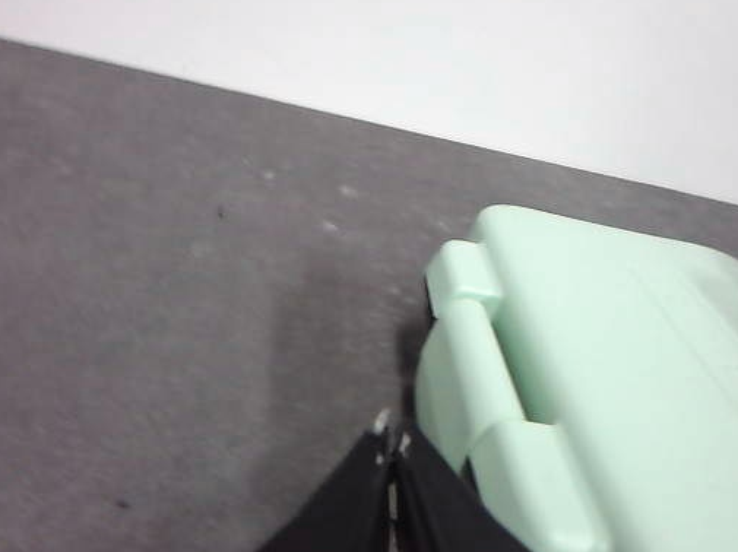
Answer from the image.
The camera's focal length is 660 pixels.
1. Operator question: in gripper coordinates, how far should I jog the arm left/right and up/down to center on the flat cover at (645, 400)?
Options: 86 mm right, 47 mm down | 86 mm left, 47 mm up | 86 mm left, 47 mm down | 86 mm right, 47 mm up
86 mm right, 47 mm down
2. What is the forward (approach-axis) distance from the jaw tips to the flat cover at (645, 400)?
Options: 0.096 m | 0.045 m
0.096 m
